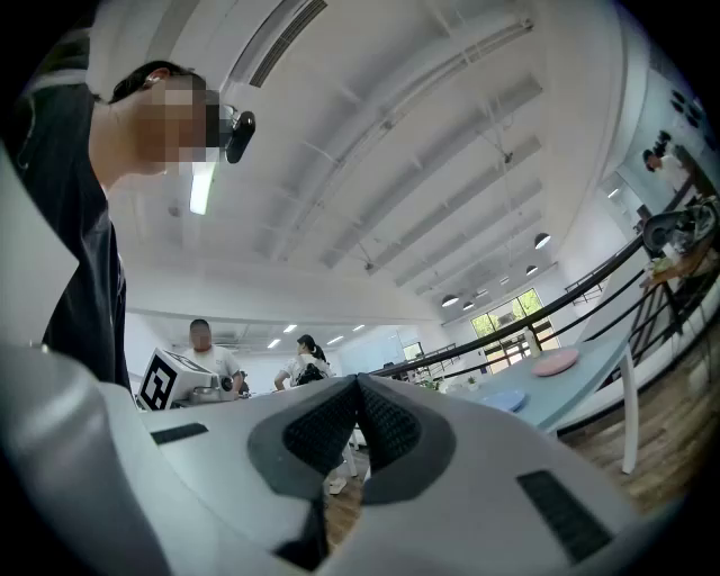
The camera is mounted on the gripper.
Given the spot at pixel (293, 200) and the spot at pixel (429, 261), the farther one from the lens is the spot at pixel (429, 261).
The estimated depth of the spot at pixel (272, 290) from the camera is 2.8 metres.
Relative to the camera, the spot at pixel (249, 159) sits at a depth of 1.6 metres.
